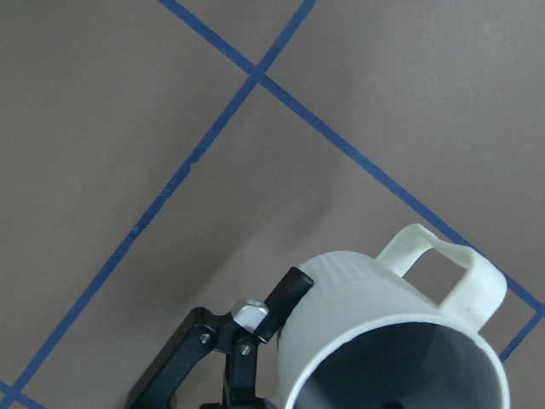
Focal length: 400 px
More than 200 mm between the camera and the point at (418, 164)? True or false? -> True.
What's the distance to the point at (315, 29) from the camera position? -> 363 mm.
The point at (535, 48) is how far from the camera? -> 382 mm.
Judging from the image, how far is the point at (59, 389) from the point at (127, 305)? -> 114 mm.
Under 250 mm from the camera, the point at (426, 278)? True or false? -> False.
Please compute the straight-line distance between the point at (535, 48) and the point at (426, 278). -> 249 mm.
